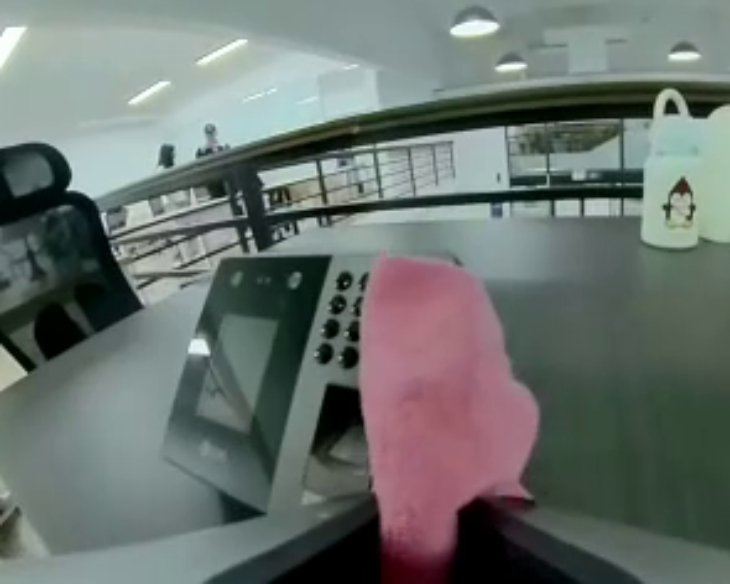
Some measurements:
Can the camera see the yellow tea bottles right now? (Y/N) N
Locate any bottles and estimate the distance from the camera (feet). (686, 171), 1.2 feet
